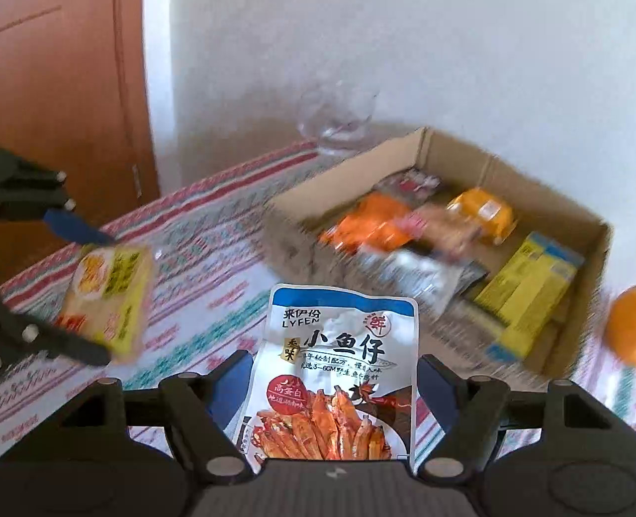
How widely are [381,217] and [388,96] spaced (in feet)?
0.724

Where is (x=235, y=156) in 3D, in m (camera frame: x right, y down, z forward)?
(-0.182, -0.225, 0.785)

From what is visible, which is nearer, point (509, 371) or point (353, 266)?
point (509, 371)

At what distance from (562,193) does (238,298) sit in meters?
0.362

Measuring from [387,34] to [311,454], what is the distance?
47.5 cm

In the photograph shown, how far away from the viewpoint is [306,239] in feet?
0.863

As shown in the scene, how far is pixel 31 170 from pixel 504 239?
0.414m

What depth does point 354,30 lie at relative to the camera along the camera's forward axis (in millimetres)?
443

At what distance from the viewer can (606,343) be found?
28.9 centimetres

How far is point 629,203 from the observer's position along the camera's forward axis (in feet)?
0.953

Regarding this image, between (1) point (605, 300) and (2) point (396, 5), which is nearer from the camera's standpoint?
(1) point (605, 300)

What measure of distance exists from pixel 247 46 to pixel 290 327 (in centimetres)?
62.5

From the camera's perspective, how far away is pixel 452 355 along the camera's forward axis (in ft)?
0.693

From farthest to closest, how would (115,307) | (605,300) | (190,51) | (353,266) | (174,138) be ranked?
1. (174,138)
2. (190,51)
3. (605,300)
4. (353,266)
5. (115,307)

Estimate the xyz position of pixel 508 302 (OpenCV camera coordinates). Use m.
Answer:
(0.160, 0.036, 0.280)

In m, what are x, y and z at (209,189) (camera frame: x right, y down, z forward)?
(-0.129, -0.082, 0.422)

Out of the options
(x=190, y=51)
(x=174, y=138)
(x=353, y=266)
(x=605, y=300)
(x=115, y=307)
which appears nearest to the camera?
(x=115, y=307)

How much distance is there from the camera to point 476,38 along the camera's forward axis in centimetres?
33.7

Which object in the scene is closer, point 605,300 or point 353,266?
point 353,266

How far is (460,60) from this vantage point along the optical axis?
1.200ft

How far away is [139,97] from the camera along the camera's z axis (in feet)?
2.590

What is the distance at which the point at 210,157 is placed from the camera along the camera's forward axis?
0.870 m

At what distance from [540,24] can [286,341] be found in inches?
15.42
